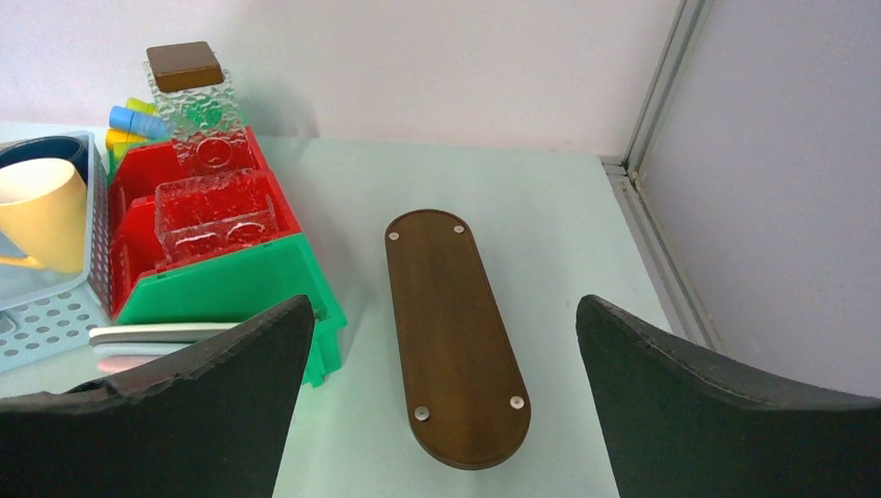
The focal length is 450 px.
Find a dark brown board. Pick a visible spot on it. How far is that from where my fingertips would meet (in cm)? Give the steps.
Where the fingertips would meet: pixel (442, 302), depth: about 14.9 cm
Dark brown board: pixel (463, 381), depth: about 39.0 cm
Ahead = object depth - fingertip depth = 39.0 - 14.9 = 24.1 cm
Right of the fingertips: about 1.8 cm
Down from the fingertips: about 9.6 cm
Straight-line distance = sqrt(ahead^2 + right^2 + down^2) = sqrt(24.1^2 + 1.8^2 + 9.6^2) = 26.0 cm
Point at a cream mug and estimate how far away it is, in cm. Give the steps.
Position in the image: (41, 182)
Edge pixels: (43, 158), (43, 268)
Size in the image = 268 - 158 = 110 px
Actual size: about 11.5 cm
Depth = focal length * actual size / size in the image = 450 * 11.5 / 110 = 47.0 cm
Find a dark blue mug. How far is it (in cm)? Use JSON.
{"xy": [62, 147], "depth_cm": 53.1}
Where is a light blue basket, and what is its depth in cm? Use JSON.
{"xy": [53, 303], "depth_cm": 37.6}
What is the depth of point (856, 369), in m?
0.342
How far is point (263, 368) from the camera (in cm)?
10.9
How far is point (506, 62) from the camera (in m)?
0.658
